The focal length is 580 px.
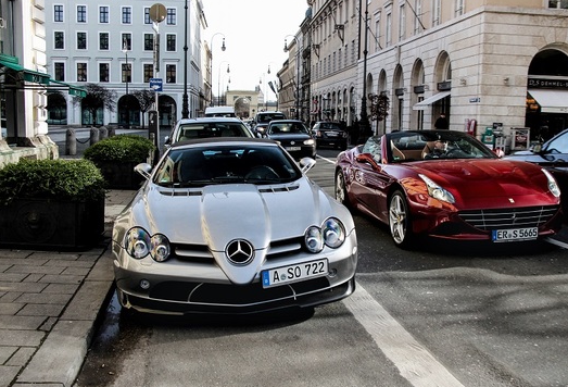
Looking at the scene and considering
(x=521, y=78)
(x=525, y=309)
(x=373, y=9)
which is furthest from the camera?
(x=373, y=9)

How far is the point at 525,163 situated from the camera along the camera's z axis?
7.21 meters

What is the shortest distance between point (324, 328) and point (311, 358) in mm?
560

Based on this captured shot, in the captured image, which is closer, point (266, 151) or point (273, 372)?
point (273, 372)

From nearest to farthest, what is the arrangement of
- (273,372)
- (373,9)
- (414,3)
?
(273,372) → (414,3) → (373,9)

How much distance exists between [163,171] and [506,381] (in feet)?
12.0

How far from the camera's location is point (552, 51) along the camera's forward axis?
91.0ft

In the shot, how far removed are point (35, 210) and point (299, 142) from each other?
51.5 ft

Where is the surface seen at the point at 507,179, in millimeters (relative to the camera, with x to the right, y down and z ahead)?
(2553, -155, 6563)

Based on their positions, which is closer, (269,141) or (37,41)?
(269,141)

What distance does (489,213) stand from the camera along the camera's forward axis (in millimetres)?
6159

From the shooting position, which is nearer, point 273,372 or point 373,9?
point 273,372

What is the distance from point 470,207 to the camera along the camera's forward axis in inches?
242

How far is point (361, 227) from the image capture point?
335 inches

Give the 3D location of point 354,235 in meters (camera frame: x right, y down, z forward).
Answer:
(0.56, 0.33, 4.63)

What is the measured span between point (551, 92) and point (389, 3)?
17.9 metres

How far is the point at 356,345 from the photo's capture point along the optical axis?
4.00m

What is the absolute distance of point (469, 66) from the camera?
2813 centimetres

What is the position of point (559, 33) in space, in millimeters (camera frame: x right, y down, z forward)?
(12918, -7503, 26950)

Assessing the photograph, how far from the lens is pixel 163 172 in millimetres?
5684

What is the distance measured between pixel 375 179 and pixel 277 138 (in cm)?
1388

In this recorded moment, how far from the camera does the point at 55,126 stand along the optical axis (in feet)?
248

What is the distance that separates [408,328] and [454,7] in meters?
29.2
